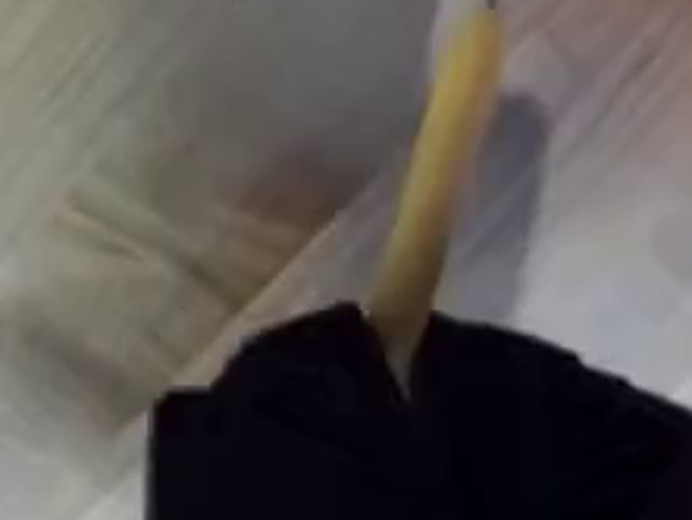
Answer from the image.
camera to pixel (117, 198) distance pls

8.8 inches.

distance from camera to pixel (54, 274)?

8.9 inches.

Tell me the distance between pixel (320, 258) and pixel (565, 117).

2.2 inches.

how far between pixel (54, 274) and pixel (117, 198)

0.8 inches.

